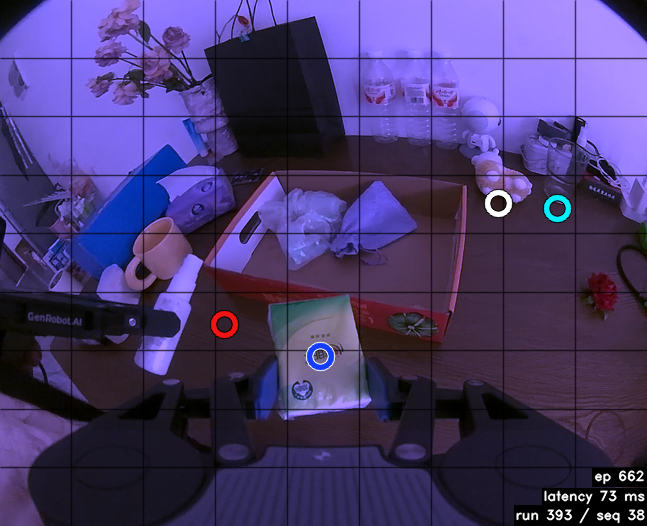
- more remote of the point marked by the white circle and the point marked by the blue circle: point marked by the white circle
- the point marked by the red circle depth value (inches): 17.1
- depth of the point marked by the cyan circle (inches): 16.7
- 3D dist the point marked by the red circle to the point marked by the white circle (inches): 20.0
